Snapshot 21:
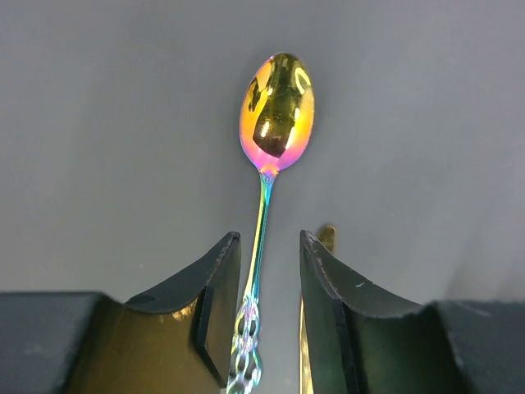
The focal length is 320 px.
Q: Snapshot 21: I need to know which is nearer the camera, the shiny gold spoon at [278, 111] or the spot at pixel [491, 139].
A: the shiny gold spoon at [278, 111]
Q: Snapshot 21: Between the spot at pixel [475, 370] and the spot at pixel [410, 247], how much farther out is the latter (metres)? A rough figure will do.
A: 0.18 metres
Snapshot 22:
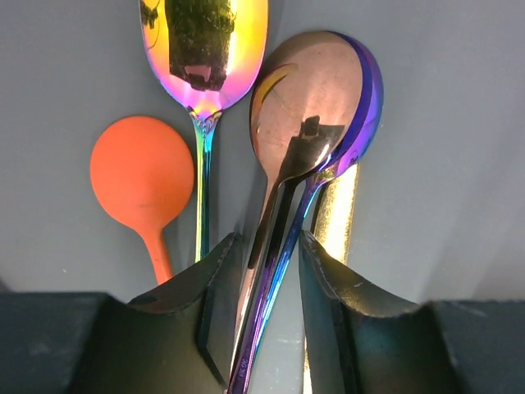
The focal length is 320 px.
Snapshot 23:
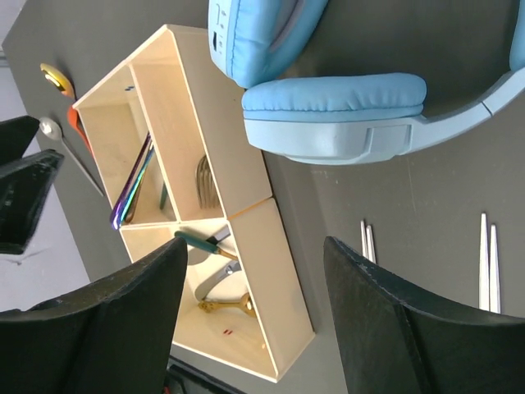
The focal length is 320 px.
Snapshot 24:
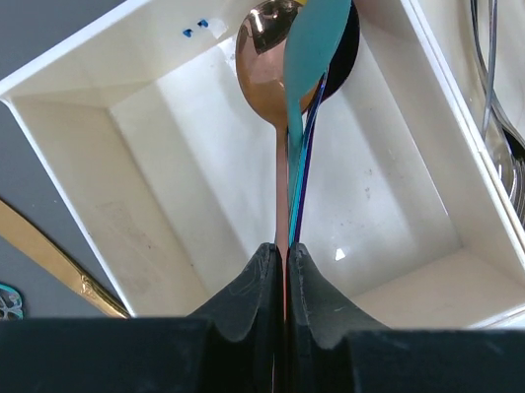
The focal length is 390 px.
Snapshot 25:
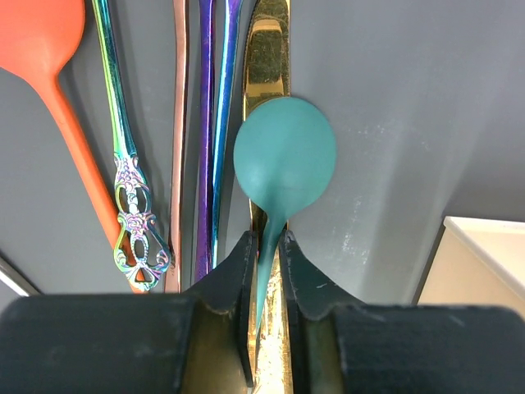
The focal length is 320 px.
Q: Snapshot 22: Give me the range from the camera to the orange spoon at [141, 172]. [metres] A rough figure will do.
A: 0.12 metres
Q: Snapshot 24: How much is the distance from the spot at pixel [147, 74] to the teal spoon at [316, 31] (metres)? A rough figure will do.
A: 0.10 metres
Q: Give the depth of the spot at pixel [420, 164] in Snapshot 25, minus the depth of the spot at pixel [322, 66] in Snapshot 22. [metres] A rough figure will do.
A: 0.03 metres
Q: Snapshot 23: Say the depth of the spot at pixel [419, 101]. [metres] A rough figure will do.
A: 0.18 metres
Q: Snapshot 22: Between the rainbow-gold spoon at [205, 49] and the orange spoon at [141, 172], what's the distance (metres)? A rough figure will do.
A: 0.05 metres
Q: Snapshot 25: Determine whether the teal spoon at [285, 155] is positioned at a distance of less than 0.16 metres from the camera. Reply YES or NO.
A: YES
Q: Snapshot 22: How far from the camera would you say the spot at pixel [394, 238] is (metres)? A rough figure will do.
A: 0.15 metres
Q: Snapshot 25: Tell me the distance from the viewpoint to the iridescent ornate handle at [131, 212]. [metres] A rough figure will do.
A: 0.14 metres
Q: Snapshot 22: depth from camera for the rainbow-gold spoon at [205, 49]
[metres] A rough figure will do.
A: 0.10 metres
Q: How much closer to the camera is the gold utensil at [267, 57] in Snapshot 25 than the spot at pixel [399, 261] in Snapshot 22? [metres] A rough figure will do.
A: 0.04 metres
